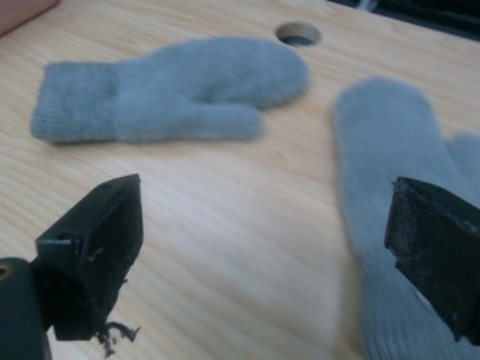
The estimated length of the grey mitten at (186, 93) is 0.214 m.
